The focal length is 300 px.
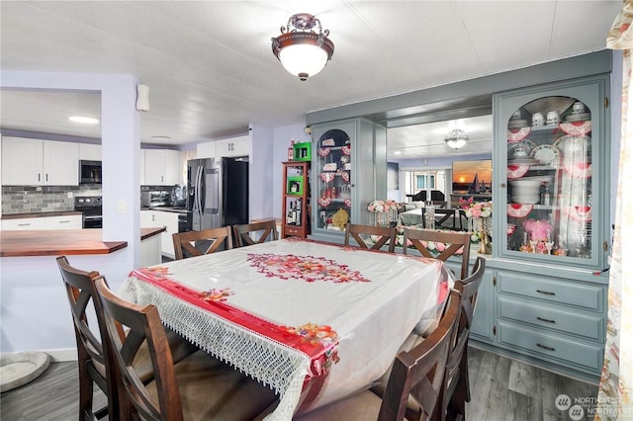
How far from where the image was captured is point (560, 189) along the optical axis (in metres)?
2.25

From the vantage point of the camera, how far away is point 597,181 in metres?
2.02

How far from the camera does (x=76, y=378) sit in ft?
6.75

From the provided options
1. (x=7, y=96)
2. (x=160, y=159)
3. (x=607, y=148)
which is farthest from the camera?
(x=160, y=159)

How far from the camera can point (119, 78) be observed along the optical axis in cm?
239

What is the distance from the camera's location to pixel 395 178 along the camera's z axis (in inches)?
158

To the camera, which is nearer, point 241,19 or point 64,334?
point 241,19

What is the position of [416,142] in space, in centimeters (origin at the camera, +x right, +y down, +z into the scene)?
(155, -104, 459)

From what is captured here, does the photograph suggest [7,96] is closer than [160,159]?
Yes

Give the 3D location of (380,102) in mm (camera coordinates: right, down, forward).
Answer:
(645, -1095, 3014)

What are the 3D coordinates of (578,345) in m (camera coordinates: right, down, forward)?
(1.81, 0.93, 2.06)

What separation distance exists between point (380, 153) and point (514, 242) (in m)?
1.70

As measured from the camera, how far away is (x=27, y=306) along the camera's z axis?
2229mm

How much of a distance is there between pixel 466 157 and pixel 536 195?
7.73 feet

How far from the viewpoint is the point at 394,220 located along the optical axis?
3289 mm

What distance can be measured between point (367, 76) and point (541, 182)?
161cm

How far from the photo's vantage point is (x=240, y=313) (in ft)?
3.45

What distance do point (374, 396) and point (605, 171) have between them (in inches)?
84.9

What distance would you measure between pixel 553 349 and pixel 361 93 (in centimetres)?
260

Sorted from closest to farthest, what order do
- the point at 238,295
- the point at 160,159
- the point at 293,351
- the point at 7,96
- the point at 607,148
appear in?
the point at 293,351 → the point at 238,295 → the point at 607,148 → the point at 7,96 → the point at 160,159

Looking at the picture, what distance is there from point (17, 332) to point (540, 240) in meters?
4.04

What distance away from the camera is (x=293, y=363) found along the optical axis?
2.71 ft
